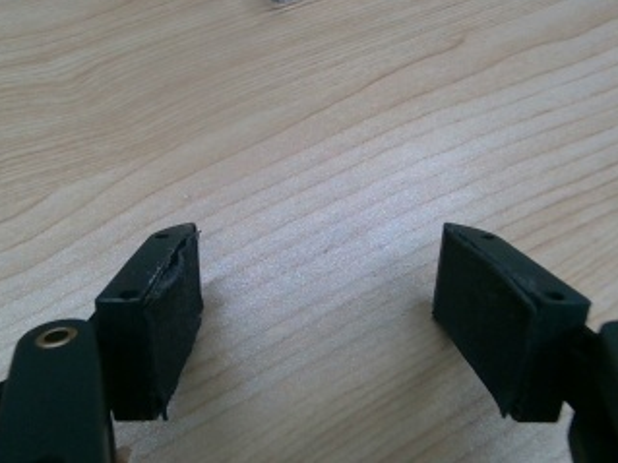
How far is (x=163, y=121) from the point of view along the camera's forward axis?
13.5 centimetres

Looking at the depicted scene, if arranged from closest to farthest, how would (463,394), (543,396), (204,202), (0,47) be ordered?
(543,396), (463,394), (204,202), (0,47)

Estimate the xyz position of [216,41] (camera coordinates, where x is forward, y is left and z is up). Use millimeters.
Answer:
(157, 36, 72)

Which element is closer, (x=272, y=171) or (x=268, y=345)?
(x=268, y=345)

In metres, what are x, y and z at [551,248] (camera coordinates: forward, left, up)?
(0.120, -0.066, -0.005)

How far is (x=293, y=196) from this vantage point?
124mm

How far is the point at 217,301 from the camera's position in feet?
0.348

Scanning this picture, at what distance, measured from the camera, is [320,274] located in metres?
0.112

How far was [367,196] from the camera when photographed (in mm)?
125

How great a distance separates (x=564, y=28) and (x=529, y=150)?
0.071 m

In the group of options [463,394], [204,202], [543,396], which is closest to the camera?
[543,396]

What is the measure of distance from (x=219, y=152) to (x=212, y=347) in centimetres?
6.1

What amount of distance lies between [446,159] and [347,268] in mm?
50

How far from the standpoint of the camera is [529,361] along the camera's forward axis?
0.208 ft

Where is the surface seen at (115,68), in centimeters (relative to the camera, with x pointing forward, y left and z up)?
(14.7, 7.1, 5.9)

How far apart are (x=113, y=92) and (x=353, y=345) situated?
0.381ft

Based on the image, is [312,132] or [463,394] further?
[312,132]

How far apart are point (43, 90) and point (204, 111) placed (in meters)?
0.059

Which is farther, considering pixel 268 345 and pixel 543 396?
pixel 268 345

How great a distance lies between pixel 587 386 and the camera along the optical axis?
6.1cm

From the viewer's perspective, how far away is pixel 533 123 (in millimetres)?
145

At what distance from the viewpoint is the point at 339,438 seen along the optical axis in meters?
0.092
